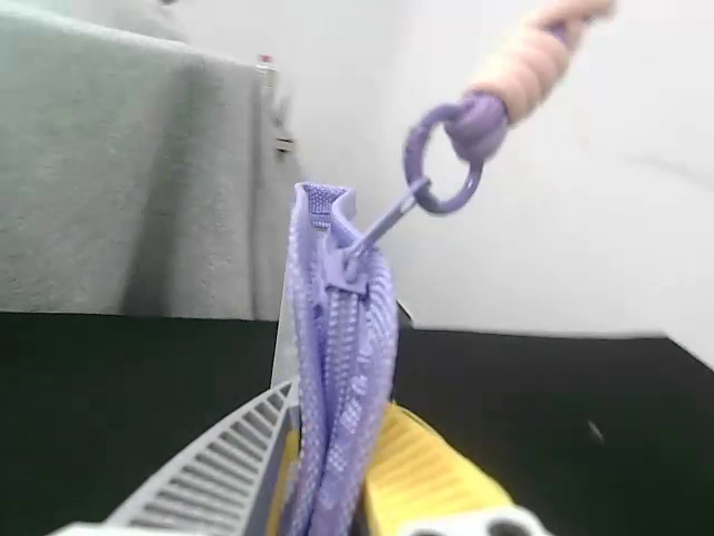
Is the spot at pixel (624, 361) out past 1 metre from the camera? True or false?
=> False
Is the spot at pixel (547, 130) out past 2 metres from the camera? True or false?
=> False
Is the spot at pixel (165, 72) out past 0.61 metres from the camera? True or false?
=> False
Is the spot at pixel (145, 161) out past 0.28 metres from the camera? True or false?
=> True
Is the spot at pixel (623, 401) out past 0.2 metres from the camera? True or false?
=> True
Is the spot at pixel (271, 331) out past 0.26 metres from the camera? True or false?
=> True
